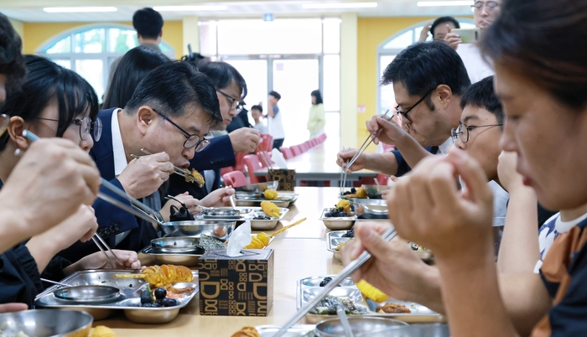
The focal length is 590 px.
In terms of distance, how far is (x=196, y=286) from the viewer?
1.56 metres

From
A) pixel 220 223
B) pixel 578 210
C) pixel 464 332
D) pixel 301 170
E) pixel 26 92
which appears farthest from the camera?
pixel 301 170

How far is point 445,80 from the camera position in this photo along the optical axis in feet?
9.04

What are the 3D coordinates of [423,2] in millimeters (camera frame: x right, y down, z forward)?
(2580, -3293, 11672)

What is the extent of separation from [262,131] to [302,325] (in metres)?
9.23

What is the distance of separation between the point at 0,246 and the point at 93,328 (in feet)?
1.35

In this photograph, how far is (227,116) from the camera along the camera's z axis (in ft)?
12.2

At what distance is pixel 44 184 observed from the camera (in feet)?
3.02

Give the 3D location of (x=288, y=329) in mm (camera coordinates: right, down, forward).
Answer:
(-11, 318, 1170)

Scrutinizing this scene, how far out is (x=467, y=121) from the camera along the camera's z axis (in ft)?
6.70

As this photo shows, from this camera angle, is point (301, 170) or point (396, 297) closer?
point (396, 297)

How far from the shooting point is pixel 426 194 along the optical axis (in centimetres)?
70

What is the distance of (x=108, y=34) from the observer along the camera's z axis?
13898 mm

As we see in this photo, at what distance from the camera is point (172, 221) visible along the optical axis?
243cm

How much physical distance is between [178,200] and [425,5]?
1048cm

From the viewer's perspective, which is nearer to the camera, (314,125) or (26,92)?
(26,92)

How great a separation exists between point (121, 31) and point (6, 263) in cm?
1338

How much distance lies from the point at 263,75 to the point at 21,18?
567 centimetres

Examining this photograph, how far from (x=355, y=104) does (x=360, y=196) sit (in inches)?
408

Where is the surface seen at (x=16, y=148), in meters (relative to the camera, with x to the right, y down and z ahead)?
(-0.78, -0.06, 1.67)

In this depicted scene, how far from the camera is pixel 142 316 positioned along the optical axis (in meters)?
1.35

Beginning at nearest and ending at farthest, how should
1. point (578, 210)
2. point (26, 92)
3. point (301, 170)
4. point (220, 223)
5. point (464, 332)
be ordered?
point (464, 332) < point (578, 210) < point (26, 92) < point (220, 223) < point (301, 170)

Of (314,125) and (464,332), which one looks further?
(314,125)
